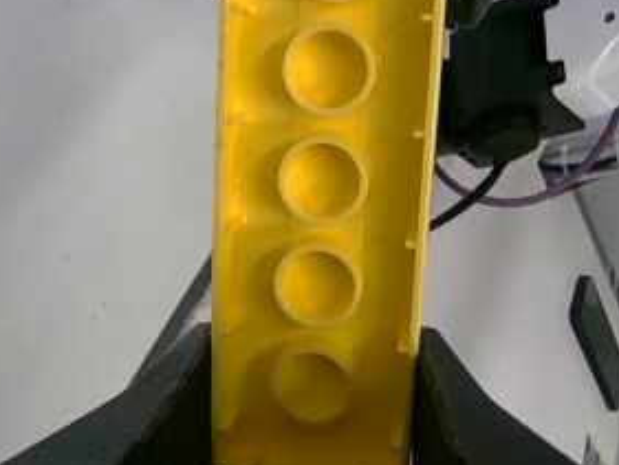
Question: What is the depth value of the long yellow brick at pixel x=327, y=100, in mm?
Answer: approximately 124 mm

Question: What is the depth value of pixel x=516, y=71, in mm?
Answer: approximately 483 mm

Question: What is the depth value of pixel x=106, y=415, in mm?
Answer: approximately 103 mm

